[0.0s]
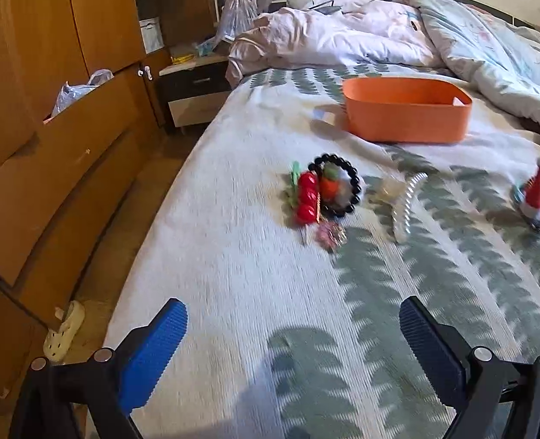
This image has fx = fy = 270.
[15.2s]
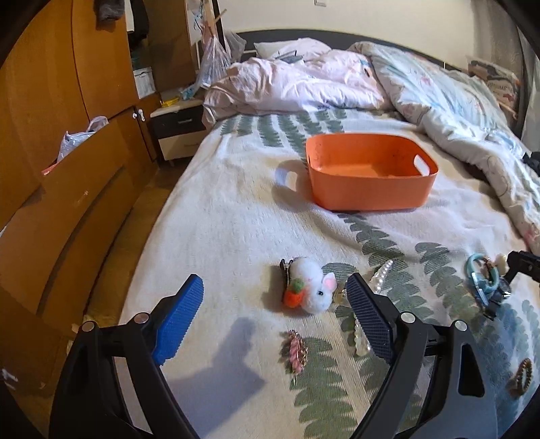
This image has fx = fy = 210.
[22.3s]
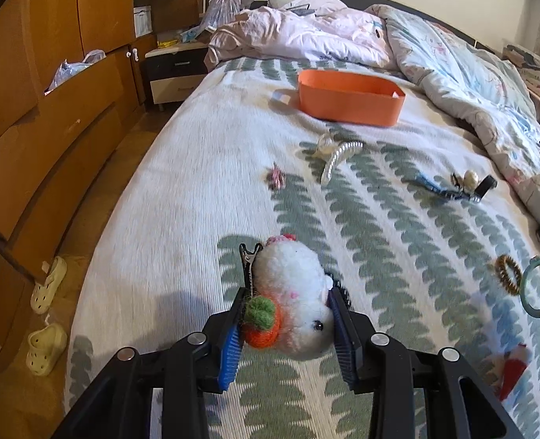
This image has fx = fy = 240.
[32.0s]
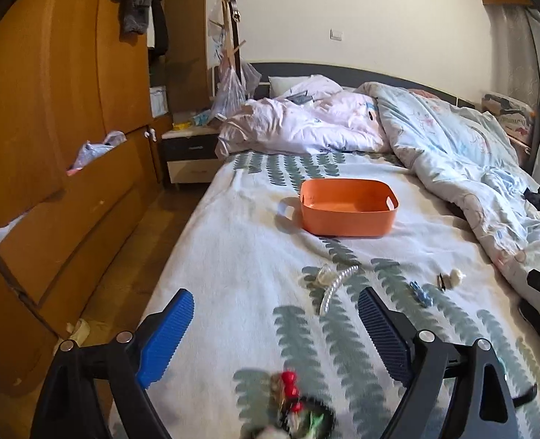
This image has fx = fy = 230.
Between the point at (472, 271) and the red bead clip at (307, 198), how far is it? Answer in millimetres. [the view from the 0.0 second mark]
165mm
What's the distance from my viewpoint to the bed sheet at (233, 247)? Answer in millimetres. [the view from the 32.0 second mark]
409mm
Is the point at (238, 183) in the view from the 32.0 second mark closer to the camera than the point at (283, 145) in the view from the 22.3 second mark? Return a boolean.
False
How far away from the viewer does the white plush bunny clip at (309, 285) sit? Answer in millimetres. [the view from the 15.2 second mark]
174mm
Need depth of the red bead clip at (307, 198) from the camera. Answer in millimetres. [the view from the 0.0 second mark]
237mm
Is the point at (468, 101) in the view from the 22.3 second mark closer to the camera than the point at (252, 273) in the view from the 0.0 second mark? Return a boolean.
False
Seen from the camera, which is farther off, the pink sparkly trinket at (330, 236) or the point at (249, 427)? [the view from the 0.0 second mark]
The pink sparkly trinket at (330, 236)
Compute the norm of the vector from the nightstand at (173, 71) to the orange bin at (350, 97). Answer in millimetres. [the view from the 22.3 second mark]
1271mm
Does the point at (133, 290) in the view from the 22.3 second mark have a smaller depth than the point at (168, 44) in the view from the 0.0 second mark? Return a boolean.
True
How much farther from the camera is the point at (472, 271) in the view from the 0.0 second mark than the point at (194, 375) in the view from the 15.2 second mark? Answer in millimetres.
42mm
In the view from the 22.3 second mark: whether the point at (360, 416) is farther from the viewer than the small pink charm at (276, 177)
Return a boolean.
False
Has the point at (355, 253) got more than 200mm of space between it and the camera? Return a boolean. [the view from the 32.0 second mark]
True
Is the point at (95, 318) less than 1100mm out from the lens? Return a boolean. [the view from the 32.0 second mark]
True
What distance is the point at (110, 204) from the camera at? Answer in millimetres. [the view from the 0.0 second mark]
867mm
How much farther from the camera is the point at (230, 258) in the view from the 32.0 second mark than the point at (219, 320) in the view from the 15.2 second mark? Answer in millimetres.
209mm
